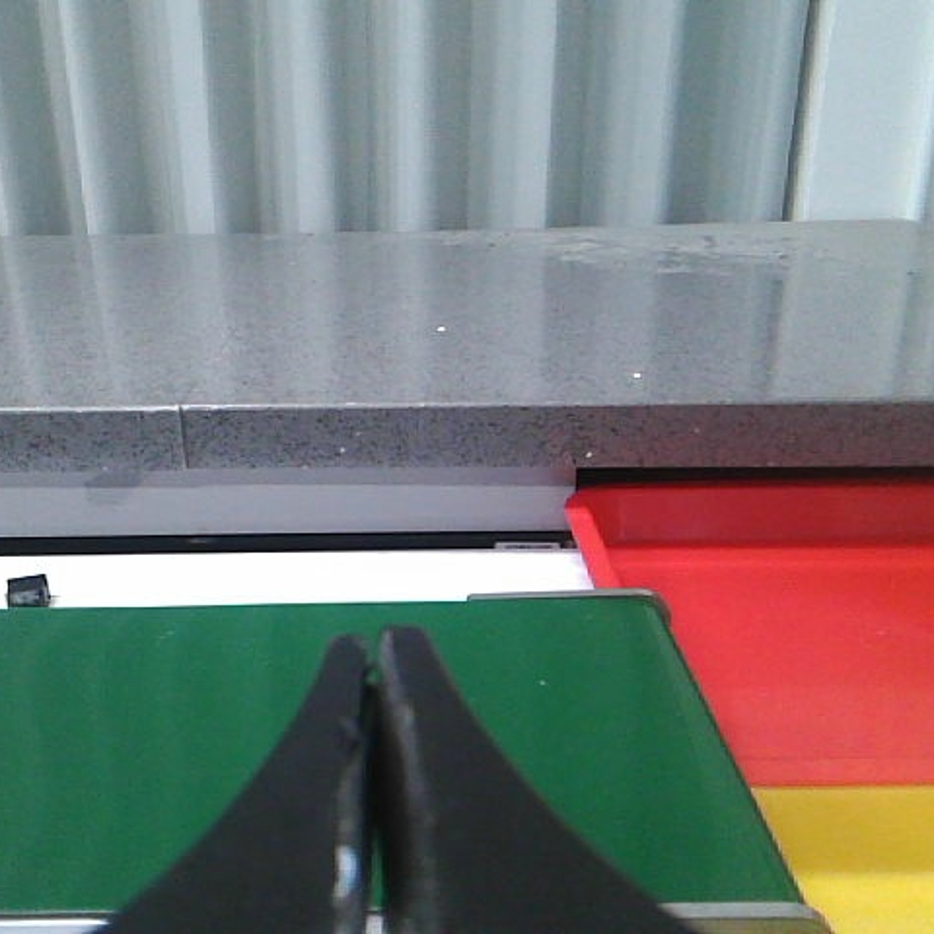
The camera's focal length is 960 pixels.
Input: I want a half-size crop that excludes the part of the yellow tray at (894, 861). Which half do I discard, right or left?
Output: right
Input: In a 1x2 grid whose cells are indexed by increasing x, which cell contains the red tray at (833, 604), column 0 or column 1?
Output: column 1
